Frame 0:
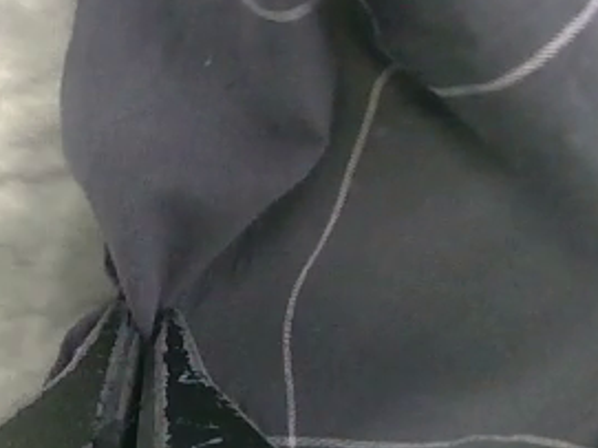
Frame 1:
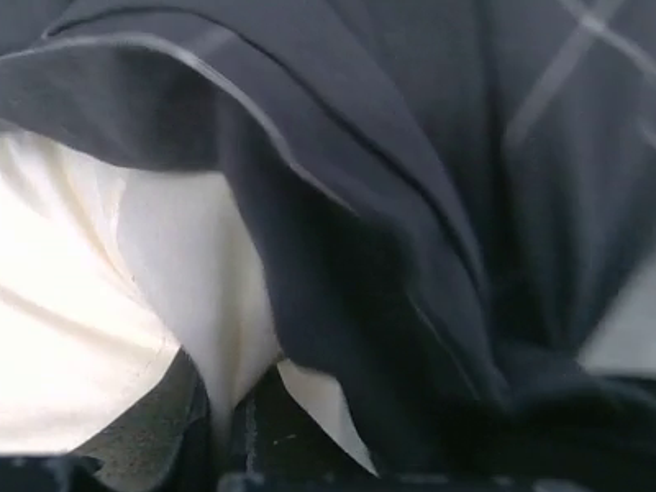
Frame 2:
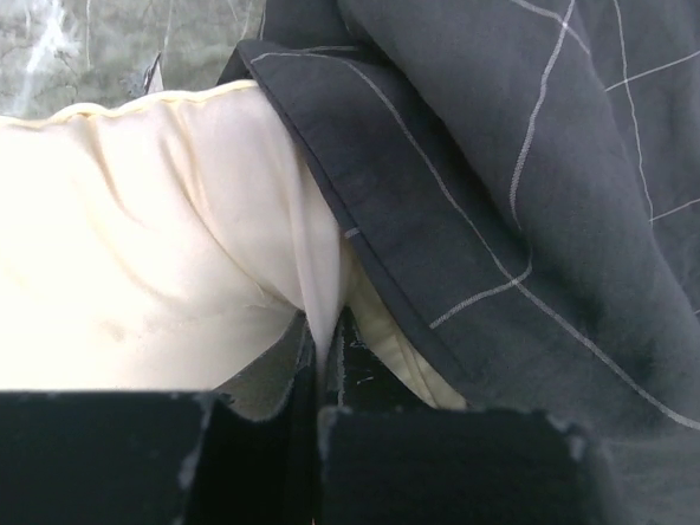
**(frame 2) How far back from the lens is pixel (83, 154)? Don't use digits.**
one hundred fifty-six millimetres

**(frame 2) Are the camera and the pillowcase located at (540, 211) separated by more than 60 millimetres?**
yes

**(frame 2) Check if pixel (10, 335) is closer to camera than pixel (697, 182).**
yes

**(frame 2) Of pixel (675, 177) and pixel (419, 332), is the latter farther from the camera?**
no

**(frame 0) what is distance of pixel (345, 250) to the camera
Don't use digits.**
one hundred sixty millimetres

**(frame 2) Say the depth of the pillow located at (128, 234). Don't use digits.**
one hundred fifty-seven millimetres

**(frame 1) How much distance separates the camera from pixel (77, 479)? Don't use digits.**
thirty-seven millimetres

